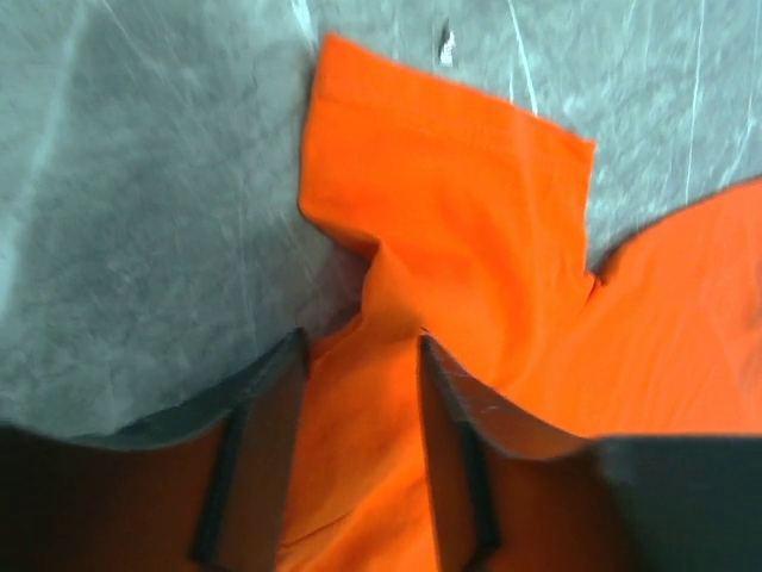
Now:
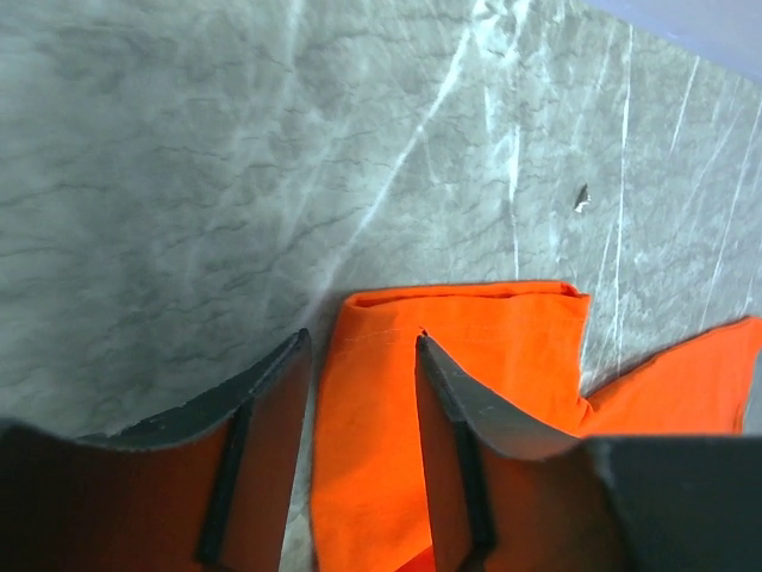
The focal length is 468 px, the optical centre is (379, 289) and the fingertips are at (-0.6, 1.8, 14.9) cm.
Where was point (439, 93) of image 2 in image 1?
out of view
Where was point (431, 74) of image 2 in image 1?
out of view
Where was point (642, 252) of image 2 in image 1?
[573, 96]
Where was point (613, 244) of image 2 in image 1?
[523, 96]
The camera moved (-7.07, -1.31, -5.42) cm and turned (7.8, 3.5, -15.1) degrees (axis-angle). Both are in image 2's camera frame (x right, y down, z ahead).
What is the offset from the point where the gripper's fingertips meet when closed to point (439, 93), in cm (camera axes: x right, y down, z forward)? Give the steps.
Match in image 1: out of view, so can't triangulate
Depth by eye ≈ 17.0 cm
Right of the camera = (x − centre x) × depth ÷ focal length = (439 − 379) × 17.0 ÷ 468 = 2.2 cm
Down from the camera = (y − centre y) × depth ÷ focal length = (93 − 289) × 17.0 ÷ 468 = -7.1 cm
Offset = (right, down, depth) − fingertips = (2.2, -7.1, 17.0) − (-0.6, 1.8, 14.9) = (2.8, -8.9, 2.1) cm
Would closing now pinch that exact spot? no
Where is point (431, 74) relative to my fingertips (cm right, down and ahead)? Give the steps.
Match in image 1: out of view, so can't triangulate
Depth by eye ≈ 16.6 cm
Right of the camera = (x − centre x) × depth ÷ focal length = (431 − 379) × 16.6 ÷ 468 = 1.8 cm
Down from the camera = (y − centre y) × depth ÷ focal length = (74 − 289) × 16.6 ÷ 468 = -7.6 cm
Offset = (right, down, depth) − fingertips = (1.8, -7.6, 16.6) − (-0.6, 1.8, 14.9) = (2.4, -9.4, 1.7) cm
Would closing now pinch that exact spot? no
